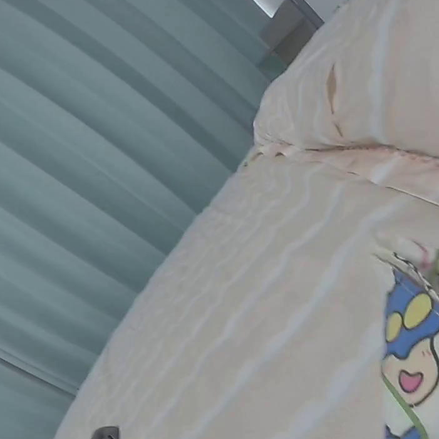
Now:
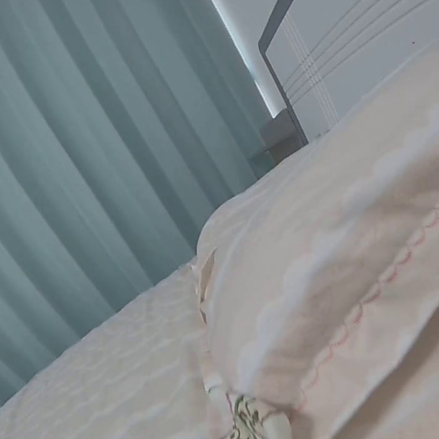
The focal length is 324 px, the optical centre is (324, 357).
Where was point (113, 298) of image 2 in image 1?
[161, 244]
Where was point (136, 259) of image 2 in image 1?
[174, 195]
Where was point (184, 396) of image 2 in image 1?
[349, 198]
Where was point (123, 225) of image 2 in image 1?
[151, 166]
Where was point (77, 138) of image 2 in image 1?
[77, 99]
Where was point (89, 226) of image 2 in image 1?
[118, 178]
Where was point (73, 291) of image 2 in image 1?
[121, 247]
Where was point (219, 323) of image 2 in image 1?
[398, 85]
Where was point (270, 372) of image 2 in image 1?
out of view
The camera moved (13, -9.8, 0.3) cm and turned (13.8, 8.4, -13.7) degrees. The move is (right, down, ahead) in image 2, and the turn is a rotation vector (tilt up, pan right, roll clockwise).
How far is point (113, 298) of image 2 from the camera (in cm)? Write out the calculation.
Same point in image 1: (161, 244)
Lens distortion: too large to triangulate
Estimated depth ≈ 112.0 cm
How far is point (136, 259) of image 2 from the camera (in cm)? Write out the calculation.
Same point in image 1: (174, 195)
Lens distortion: too large to triangulate
Estimated depth ≈ 110.2 cm
